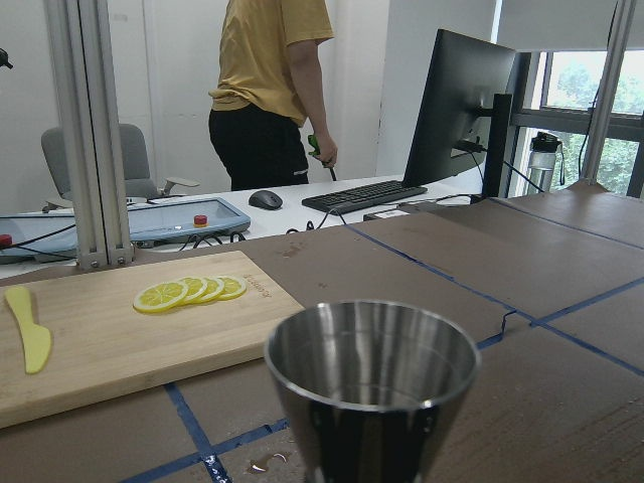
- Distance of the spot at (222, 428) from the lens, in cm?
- Approximately 36.1 centimetres
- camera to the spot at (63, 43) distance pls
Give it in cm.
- Approximately 51.9 centimetres
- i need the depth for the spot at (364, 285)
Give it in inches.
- Approximately 24.4 inches
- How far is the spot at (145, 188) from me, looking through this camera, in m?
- Approximately 2.057 metres
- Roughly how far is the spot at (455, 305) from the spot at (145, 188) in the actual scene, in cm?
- Approximately 178.5 centimetres
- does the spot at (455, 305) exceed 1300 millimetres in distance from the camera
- No
